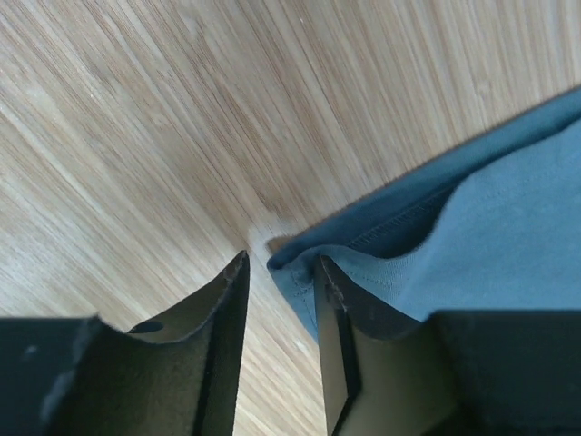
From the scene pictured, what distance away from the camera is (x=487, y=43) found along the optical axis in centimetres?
11.9

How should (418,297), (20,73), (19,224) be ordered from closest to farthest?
(20,73) → (19,224) → (418,297)

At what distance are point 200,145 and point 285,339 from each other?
10.3cm

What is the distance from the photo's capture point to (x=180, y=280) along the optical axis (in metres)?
0.155

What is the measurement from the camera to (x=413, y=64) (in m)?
0.121

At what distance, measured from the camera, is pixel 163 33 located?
0.362ft

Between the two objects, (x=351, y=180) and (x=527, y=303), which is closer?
(x=351, y=180)

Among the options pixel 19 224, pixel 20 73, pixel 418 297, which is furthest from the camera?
pixel 418 297

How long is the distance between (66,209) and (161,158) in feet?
0.142

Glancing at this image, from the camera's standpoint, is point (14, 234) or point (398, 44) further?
point (14, 234)

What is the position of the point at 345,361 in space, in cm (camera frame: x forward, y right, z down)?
(8.4, 1.3, 3.4)

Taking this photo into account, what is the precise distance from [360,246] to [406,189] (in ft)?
0.100

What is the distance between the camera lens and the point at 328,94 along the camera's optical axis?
123 millimetres

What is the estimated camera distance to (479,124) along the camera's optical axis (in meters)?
0.133

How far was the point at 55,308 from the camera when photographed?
0.157 meters

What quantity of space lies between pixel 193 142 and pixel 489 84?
0.108m

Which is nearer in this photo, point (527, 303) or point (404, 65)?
point (404, 65)

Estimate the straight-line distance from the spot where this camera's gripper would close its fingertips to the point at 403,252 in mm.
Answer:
53

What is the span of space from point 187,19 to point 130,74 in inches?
1.02

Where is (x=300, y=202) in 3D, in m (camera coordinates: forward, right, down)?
(0.142, 0.003, -0.007)

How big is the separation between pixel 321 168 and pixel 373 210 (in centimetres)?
2.9

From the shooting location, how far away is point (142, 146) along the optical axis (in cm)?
12.6

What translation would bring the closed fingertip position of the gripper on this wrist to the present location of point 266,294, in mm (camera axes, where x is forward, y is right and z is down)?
(13, -8, 16)

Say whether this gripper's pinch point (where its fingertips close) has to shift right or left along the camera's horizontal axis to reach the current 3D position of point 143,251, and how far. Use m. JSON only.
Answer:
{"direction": "left", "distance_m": 0.058}

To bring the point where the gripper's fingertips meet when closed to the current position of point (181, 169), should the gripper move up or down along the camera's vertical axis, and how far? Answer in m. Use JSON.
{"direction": "up", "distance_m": 0.037}

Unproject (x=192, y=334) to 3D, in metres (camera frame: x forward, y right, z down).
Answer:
(0.068, -0.019, 0.022)

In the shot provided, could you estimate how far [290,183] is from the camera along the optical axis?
138 mm
